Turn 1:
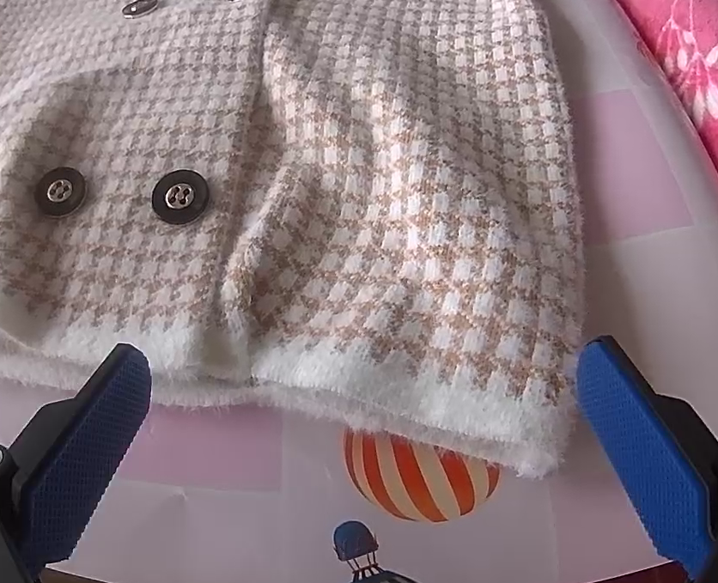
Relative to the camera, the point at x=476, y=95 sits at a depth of 26.9cm.
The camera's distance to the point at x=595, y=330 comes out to 20.3cm.
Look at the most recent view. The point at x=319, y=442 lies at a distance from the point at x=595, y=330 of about 11.8cm.
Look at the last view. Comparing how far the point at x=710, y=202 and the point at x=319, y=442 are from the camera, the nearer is the point at x=319, y=442.
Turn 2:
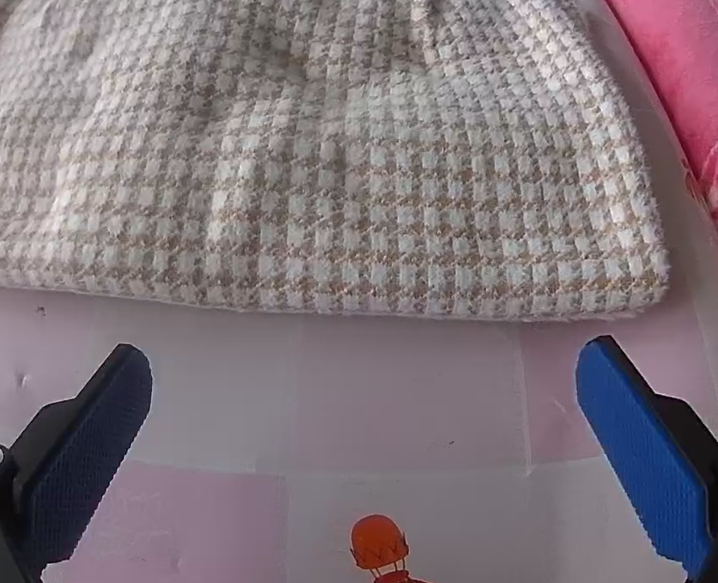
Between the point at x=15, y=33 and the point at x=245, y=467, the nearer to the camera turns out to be the point at x=245, y=467.
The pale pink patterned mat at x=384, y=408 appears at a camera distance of 22.6cm.
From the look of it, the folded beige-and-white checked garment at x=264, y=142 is 23.0cm from the camera.
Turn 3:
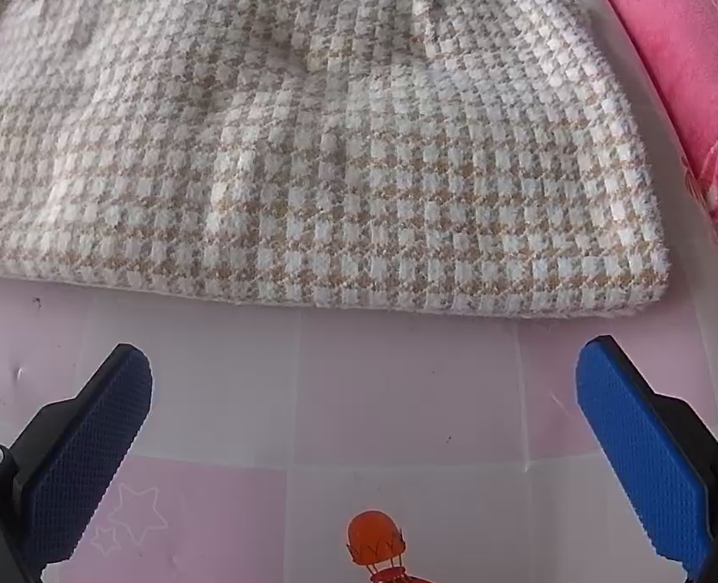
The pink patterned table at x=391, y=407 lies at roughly 22.4cm from the camera.
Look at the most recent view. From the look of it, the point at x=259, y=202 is 21.9cm from the camera.
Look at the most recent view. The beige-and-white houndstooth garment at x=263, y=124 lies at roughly 23.0cm from the camera.
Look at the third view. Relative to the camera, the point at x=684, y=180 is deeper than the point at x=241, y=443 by 6.0cm.
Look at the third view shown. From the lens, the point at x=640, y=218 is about 22.3cm away.
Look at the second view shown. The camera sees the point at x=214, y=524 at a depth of 19.9cm.
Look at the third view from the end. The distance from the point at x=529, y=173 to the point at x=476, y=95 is 6.3cm.
